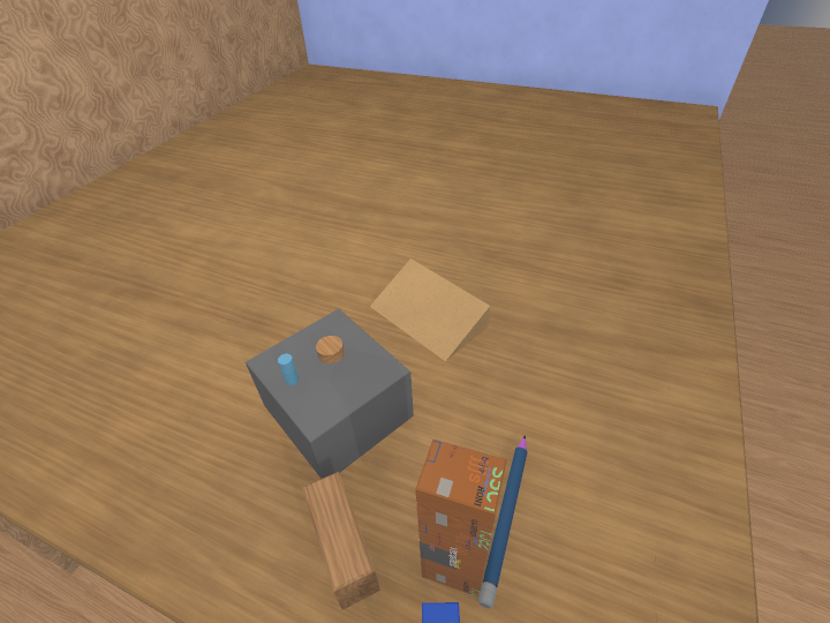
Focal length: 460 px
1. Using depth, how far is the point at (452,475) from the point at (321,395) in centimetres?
14.9
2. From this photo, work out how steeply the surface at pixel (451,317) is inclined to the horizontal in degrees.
25
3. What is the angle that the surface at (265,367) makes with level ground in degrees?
0
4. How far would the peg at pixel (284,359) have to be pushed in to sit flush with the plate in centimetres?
2.4
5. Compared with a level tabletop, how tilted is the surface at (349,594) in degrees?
90
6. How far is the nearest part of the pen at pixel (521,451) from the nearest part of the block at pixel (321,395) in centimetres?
8.8
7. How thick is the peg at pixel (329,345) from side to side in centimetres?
2.1
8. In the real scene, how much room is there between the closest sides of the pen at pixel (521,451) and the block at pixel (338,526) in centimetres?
6.2
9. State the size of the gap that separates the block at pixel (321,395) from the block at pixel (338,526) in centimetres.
1.6
